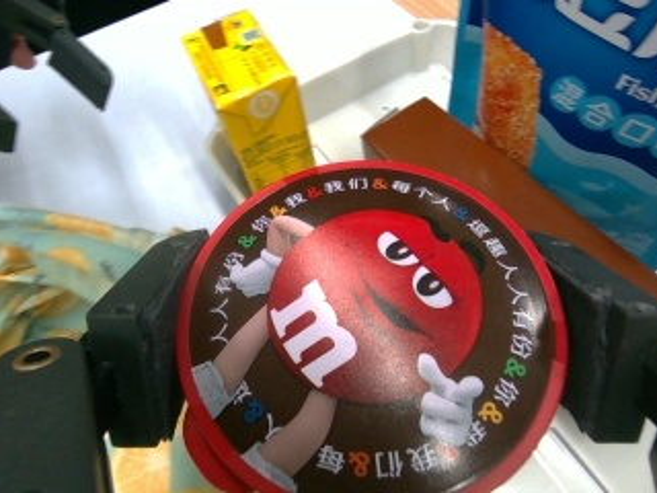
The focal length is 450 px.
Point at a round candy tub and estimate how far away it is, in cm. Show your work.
Pixel: (372, 325)
Edge pixels: (179, 325), (565, 325)
Size in pixels = 565 - 179 = 386 px
True size ≈ 6.6 cm
Distance from the camera = focal length × true size / size in pixels = 450 × 6.6 / 386 = 7.7 cm
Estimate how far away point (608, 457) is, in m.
0.20
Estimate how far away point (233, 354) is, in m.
0.07
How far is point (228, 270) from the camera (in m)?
0.08
